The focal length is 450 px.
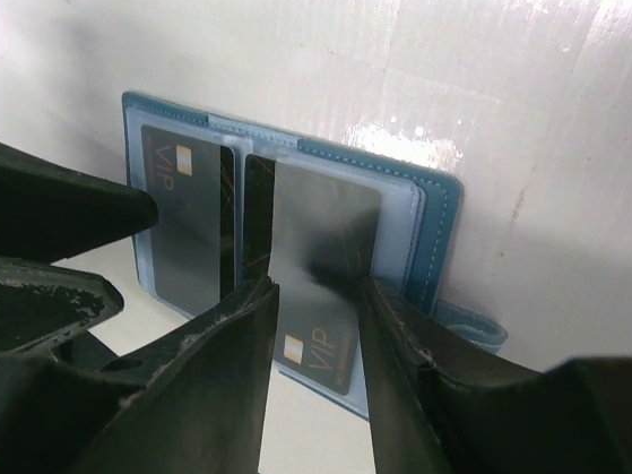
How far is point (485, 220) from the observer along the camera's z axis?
127mm

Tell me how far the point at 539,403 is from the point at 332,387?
15.0cm

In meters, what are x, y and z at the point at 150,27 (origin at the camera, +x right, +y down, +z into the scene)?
(-0.067, -0.085, 0.179)

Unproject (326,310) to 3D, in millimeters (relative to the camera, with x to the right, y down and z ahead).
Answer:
(4, 27, 164)

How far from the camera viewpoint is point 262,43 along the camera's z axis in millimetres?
151

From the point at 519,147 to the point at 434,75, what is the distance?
0.031m

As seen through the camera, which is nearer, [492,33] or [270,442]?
[492,33]

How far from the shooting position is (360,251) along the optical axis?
148 millimetres

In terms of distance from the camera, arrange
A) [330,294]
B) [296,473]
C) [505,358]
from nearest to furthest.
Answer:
1. [505,358]
2. [330,294]
3. [296,473]

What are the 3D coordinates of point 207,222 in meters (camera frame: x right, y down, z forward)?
(-0.045, -0.006, 0.186)

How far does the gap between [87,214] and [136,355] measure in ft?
0.432

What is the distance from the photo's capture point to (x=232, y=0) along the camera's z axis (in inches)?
5.99

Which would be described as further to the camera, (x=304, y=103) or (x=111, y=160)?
(x=111, y=160)

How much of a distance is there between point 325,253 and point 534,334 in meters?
0.070

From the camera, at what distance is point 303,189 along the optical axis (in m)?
0.154

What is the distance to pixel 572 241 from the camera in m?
0.116

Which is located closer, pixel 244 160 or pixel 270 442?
pixel 244 160

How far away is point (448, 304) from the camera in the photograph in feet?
0.466

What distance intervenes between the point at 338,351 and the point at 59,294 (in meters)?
0.096

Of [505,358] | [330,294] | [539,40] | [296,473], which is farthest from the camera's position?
[296,473]

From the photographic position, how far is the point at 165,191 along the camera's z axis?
0.640 ft

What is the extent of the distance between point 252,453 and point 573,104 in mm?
114

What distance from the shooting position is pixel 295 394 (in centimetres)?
20.1
